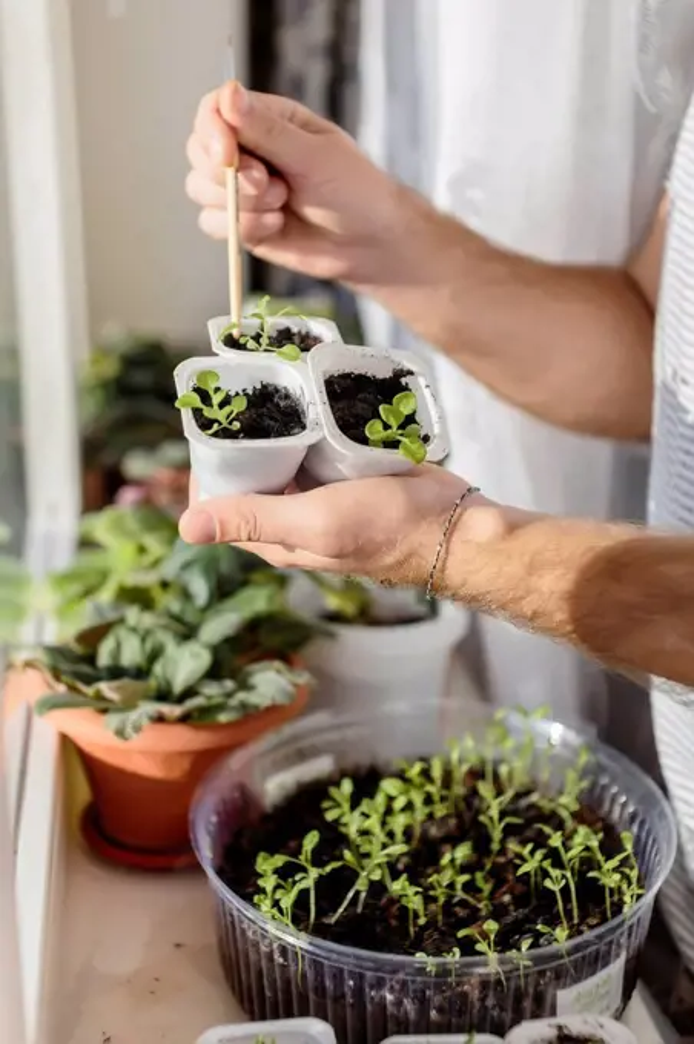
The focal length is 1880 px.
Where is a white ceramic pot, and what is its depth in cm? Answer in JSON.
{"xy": [386, 660], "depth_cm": 124.7}
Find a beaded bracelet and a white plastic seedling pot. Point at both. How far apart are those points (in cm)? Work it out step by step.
Beaded bracelet: pixel (446, 536), depth ≈ 85.6 cm
White plastic seedling pot: pixel (247, 453), depth ≈ 81.3 cm
Gap across the image ≈ 9.5 cm
Depth gap = 85.6 - 81.3 = 4.3 cm
Total distance = √(gap across the image² + depth gap²) = √(9.5² + 4.3²) = 10.4 cm
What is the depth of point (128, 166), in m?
1.388
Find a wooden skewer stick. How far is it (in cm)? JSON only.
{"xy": [234, 247], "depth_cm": 87.1}
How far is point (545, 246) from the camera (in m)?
1.137
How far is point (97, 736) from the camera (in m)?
1.050
